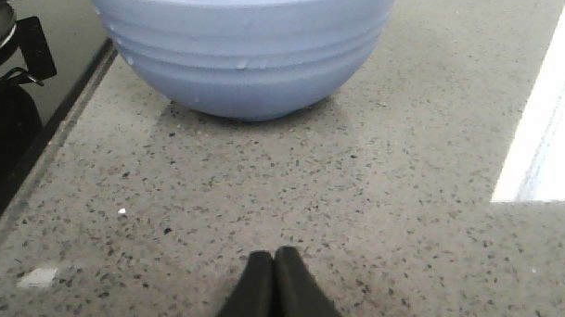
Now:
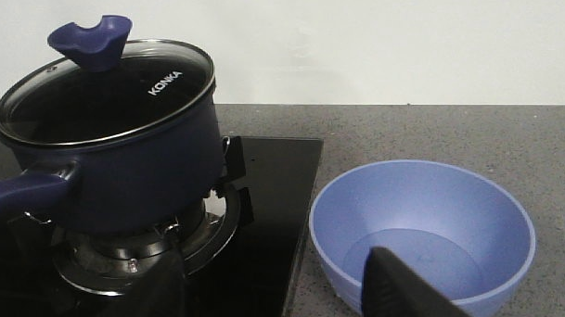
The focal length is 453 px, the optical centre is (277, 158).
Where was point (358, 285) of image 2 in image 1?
out of view
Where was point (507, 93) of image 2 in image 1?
out of view
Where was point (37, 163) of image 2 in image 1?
out of view
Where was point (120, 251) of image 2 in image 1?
out of view
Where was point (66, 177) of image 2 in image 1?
out of view
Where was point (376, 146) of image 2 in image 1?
out of view
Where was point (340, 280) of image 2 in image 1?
[117, 9]
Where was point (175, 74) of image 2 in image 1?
out of view
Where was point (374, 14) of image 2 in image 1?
out of view
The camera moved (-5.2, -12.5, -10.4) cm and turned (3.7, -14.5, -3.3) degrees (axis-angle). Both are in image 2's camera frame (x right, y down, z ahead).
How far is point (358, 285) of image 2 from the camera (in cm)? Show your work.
Match in image 1: out of view, so can't triangulate
Depth ≈ 27.5 cm
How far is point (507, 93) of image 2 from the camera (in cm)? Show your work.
Match in image 1: out of view, so can't triangulate
Depth ≈ 58.7 cm
